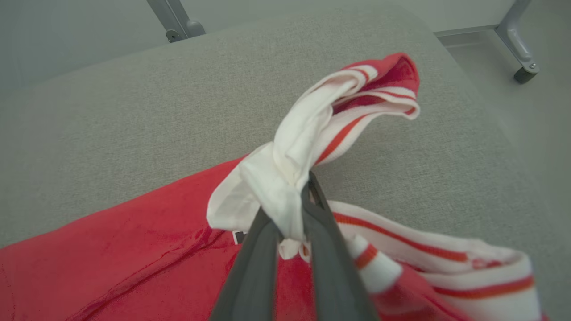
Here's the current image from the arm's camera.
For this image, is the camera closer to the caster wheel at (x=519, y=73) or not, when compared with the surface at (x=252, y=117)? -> Nope
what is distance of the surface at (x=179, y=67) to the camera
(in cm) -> 29.9 centimetres
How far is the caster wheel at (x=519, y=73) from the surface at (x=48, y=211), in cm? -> 110.5 centimetres
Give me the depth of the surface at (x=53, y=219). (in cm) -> 22.0 centimetres
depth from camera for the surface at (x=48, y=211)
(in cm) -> 22.5 centimetres
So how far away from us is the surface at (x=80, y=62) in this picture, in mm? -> 561 millimetres
